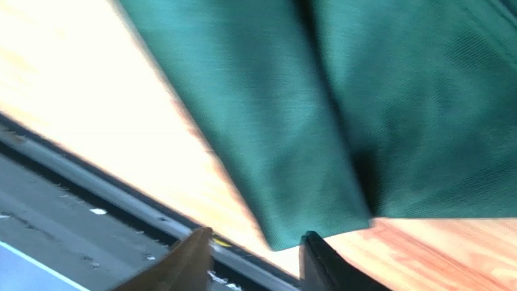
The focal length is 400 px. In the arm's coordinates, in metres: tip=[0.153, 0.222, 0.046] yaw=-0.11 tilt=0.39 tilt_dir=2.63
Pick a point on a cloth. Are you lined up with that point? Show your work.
Cloth: at (403, 91)
Where the gripper would land: (273, 199)
Offset right in the image ≈ 0.039 m
Offset up in the image ≈ 0.050 m
Image right, in the arm's axes = (cos(yaw), sin(yaw)) = (cos(-0.11), sin(-0.11)) = (0.994, -0.110)
Image up, in the arm's axes = (-sin(yaw), cos(yaw)) = (0.110, 0.994)
Move = offset right × image right + offset up × image up = 0.039 × (0.994, -0.110) + 0.050 × (0.110, 0.994) = (0.044, 0.045) m
Target = tip + move = (0.153, 0.222) + (0.044, 0.045) = (0.197, 0.267) m
Distance to move = √(0.044² + 0.045²) = 0.063 m
Lined up (within 0.02 m)? 0.063 ≥ 0.02, so no
